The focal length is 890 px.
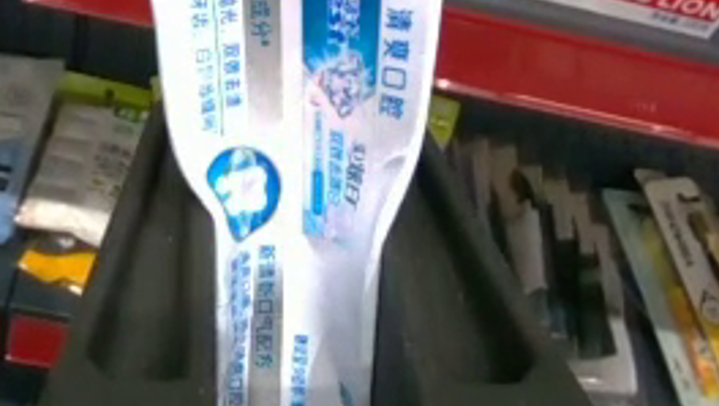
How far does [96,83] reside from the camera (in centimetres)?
85.2

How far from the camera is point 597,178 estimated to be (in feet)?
3.206

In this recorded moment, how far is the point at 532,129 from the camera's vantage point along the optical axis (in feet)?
3.083

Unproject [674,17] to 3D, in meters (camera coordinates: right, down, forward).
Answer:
(0.152, -0.093, 0.478)

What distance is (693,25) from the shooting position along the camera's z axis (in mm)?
481

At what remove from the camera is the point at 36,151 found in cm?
77.3

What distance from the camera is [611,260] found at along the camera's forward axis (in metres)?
0.906

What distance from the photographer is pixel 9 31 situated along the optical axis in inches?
32.66

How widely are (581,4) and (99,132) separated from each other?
489 millimetres

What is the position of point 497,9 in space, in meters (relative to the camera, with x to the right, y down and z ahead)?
(0.063, -0.094, 0.450)

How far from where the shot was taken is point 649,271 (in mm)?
923

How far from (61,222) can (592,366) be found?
471 mm

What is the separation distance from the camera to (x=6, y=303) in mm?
722

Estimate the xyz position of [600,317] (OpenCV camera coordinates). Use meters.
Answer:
(0.204, 0.100, 0.852)
